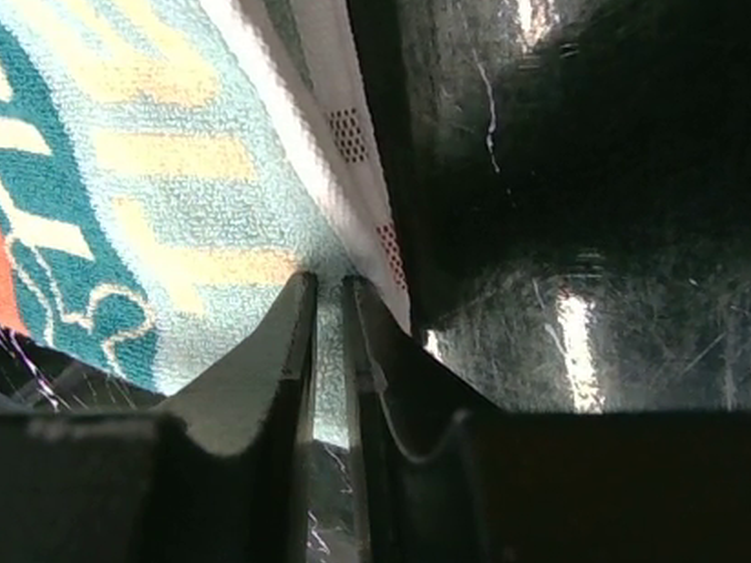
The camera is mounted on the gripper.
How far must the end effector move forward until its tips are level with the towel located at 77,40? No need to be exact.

3 cm

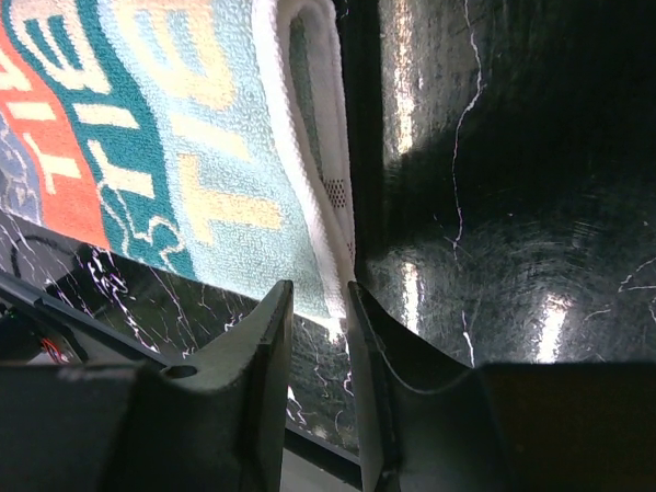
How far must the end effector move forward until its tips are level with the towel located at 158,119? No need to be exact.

4 cm

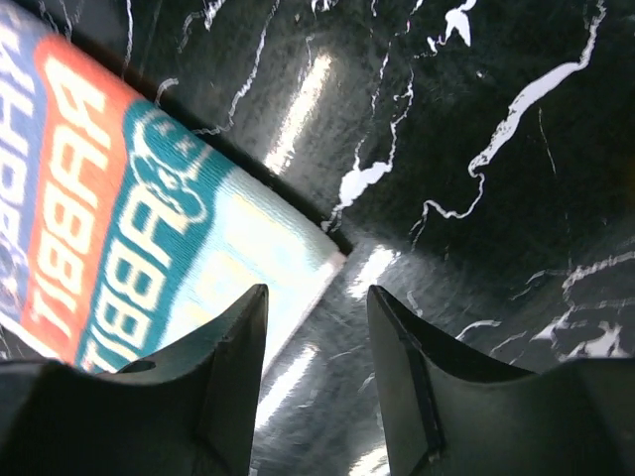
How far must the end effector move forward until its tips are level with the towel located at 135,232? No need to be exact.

7 cm

